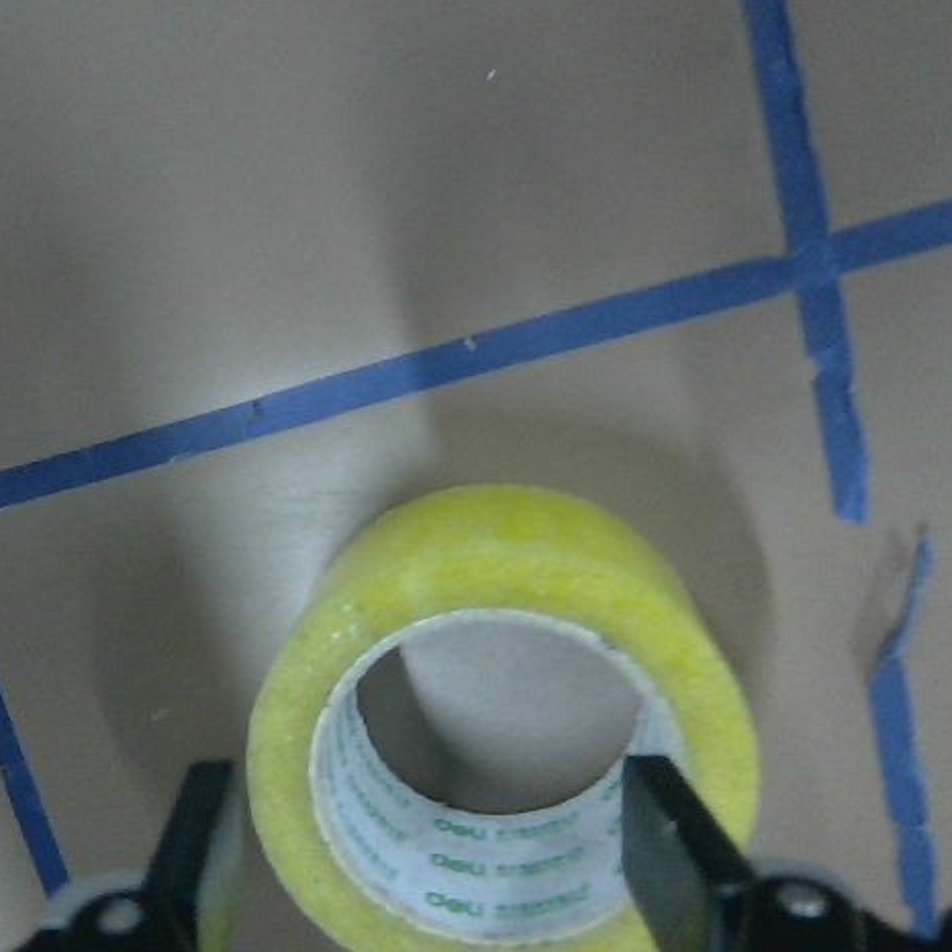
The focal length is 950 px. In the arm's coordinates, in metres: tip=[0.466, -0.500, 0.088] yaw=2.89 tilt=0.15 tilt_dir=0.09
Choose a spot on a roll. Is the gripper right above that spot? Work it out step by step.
Roll: pixel (391, 869)
Where the gripper would land: (454, 628)
Gap right in the image: about -0.014 m
Gap up in the image: about -0.049 m
Image right, in the arm's axes = (cos(yaw), sin(yaw)) = (cos(2.89), sin(2.89)) = (-0.969, 0.249)
Image up, in the arm's axes = (-sin(yaw), cos(yaw)) = (-0.249, -0.969)
Move = gap right * image right + gap up * image up = -0.014 * (-0.969, 0.249) + (-0.049) * (-0.249, -0.969) = (0.026, 0.044) m
Target = tip + move = (0.466, -0.500) + (0.026, 0.044) = (0.492, -0.456) m
Length of the move = sqrt(0.026^2 + 0.044^2) = 0.051 m
Lined up (within 0.02 m)? 0.051 >= 0.02, so no
